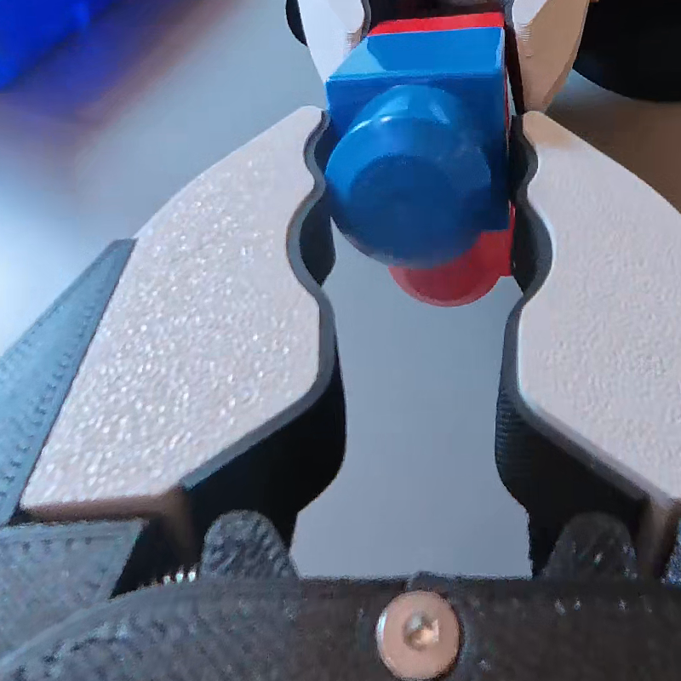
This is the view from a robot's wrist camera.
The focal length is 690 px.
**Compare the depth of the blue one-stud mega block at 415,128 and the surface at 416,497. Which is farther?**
surface at 416,497

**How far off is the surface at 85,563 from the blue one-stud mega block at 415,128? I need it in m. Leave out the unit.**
0.068

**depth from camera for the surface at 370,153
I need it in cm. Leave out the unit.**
10.2

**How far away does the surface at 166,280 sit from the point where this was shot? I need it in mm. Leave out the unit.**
91

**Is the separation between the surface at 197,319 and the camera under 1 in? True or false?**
false

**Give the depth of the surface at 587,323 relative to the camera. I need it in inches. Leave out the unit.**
3.2

